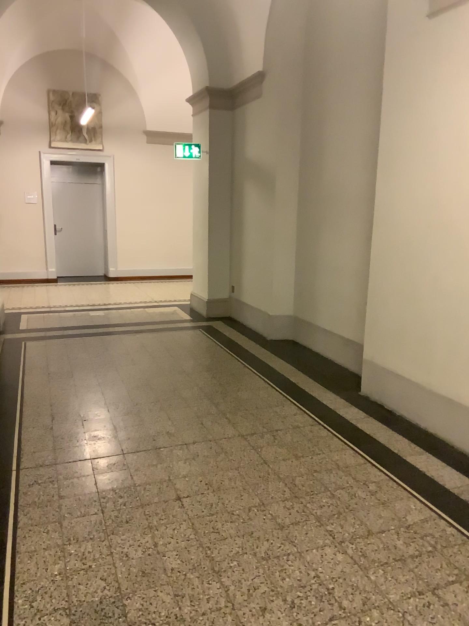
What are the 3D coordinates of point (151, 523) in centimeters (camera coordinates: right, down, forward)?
(-40, 107, 255)

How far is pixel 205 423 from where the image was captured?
147 inches

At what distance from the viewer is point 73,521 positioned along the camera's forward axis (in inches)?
100

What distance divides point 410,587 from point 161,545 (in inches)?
43.0

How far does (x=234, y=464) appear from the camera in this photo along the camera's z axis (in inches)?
124

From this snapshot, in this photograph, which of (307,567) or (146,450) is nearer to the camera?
(307,567)

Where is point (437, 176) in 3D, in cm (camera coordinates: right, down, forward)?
(135, -86, 343)

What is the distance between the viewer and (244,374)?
484cm

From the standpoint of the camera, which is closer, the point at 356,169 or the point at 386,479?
the point at 386,479

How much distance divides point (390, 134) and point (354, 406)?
6.87 ft

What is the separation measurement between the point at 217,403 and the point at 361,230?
2096 millimetres

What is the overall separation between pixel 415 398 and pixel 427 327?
21.0 inches

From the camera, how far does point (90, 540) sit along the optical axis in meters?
2.40

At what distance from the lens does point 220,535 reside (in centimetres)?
246

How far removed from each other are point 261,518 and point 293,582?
0.45 m

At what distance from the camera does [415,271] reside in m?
3.71

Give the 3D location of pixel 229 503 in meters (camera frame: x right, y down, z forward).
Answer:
(-0.02, 1.04, 2.73)

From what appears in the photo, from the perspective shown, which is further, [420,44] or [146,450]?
[420,44]

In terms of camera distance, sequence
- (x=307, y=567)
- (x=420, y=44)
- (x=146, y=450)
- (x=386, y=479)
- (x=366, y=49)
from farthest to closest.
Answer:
(x=366, y=49) → (x=420, y=44) → (x=146, y=450) → (x=386, y=479) → (x=307, y=567)

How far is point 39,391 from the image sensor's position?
13.9ft

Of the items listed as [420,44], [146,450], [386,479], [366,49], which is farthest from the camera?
[366,49]

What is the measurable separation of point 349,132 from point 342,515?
3.42m

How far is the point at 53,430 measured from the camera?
3531mm
